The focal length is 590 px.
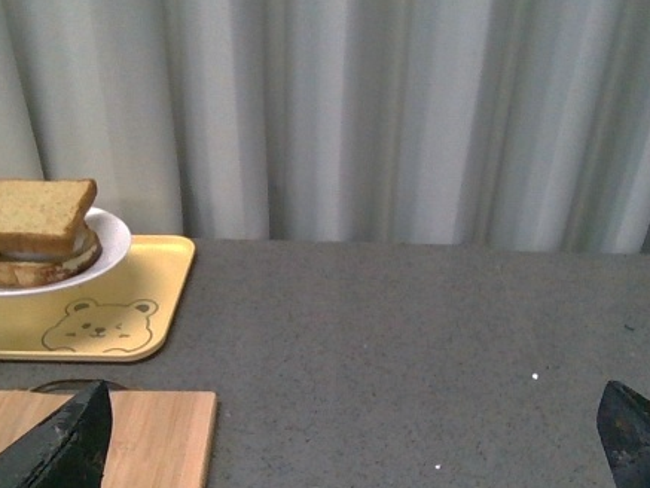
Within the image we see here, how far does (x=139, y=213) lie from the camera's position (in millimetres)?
724

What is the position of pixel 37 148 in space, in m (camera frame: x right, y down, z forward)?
(-0.350, -0.117, 0.707)

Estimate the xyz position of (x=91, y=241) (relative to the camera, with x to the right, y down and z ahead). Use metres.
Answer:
(-0.220, -0.002, 0.546)

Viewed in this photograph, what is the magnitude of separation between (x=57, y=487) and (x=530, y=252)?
2.347ft

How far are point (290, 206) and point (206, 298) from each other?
19.7 centimetres

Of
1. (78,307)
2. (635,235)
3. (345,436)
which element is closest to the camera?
(345,436)

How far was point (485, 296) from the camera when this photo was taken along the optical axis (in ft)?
2.113

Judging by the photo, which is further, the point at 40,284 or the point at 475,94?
the point at 475,94

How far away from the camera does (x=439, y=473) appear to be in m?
0.431

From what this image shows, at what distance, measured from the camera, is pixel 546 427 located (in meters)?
0.475

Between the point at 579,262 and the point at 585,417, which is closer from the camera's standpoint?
the point at 585,417

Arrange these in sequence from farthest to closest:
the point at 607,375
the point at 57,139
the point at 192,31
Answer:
1. the point at 57,139
2. the point at 192,31
3. the point at 607,375

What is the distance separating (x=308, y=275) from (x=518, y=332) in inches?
9.13

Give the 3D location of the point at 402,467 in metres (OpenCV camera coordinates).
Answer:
(0.057, 0.166, 0.436)

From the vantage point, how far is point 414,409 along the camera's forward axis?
489 mm

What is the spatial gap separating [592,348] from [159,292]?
438 millimetres

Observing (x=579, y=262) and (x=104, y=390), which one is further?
(x=579, y=262)

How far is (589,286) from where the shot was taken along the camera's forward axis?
26.20 inches

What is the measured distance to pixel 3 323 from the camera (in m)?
0.575

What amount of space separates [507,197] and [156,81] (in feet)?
1.469

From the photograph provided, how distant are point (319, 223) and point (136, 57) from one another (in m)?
0.293

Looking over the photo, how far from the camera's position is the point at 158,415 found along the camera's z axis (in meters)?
0.456

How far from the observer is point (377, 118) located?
28.08 inches
